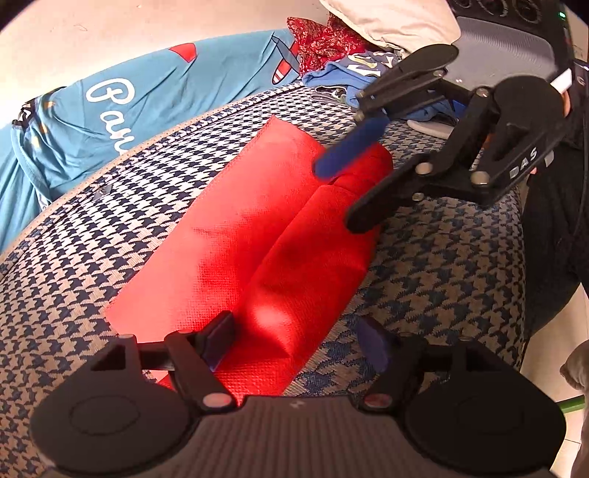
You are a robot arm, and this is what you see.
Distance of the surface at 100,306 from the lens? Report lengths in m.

The camera is 0.181 m from the surface at 100,306.

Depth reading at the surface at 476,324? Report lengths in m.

It's roughly 0.161 m from the lens.

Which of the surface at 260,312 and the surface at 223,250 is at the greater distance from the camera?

The surface at 223,250 is the farther one.

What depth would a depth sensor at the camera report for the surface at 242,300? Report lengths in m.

0.154 m.

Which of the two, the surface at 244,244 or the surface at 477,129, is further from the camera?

The surface at 244,244 is further away.

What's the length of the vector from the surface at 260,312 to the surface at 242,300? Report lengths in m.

It's about 0.015 m.

